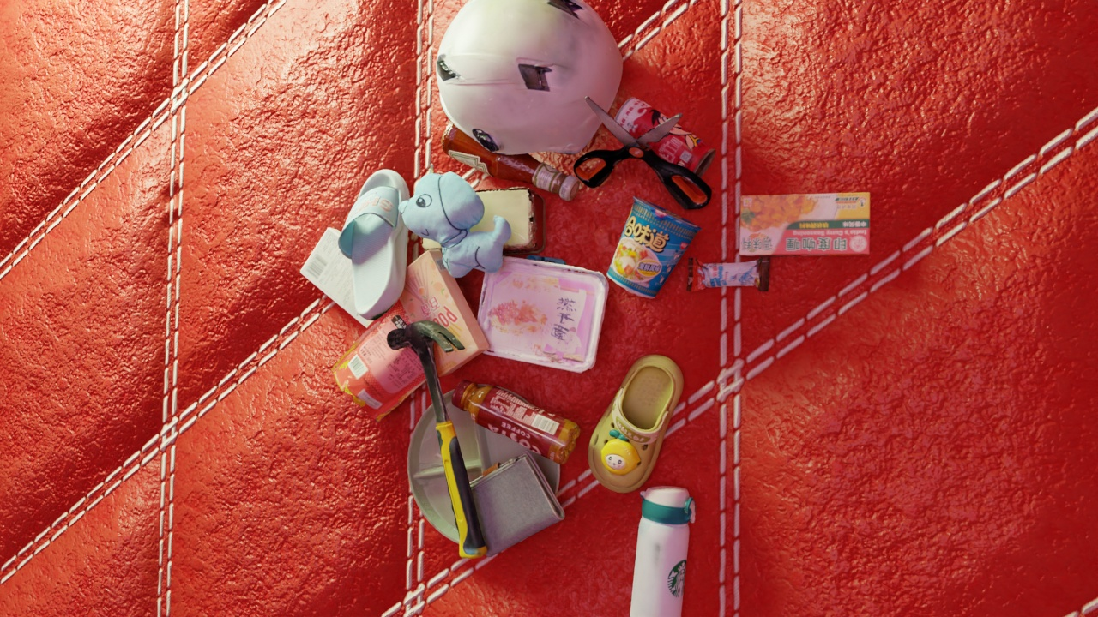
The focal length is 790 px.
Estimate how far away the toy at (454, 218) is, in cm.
104.9
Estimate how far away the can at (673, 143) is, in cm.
103.6
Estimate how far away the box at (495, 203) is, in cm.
109.5
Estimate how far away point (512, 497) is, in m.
1.04
